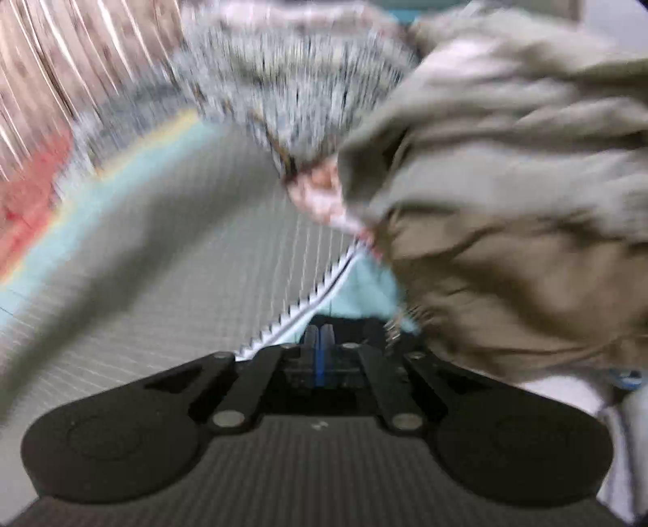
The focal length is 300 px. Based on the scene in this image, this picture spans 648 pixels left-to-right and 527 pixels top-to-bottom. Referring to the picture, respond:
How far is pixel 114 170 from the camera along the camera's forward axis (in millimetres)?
293

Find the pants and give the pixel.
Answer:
(486,290)

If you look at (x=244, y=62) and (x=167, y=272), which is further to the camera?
(x=244, y=62)

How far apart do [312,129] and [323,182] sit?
3.25 inches

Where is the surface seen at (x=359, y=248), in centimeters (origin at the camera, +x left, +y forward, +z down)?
(-2.9, 23.8, -1.0)

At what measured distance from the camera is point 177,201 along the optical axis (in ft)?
0.985

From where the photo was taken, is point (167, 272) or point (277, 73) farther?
point (277, 73)

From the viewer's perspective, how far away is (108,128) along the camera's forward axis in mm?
421

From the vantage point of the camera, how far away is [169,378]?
0.235ft

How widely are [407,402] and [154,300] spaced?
27.4 cm

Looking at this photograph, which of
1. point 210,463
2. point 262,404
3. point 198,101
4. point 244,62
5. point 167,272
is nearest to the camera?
point 210,463

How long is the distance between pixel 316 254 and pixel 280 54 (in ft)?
1.161

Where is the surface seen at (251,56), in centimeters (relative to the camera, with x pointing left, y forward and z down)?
(13.0, 44.8, -37.1)

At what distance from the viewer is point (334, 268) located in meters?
0.238

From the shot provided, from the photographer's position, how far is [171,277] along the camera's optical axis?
0.909 feet

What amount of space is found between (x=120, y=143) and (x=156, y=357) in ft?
1.047

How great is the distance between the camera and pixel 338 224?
264mm

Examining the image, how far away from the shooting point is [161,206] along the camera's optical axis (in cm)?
29.3
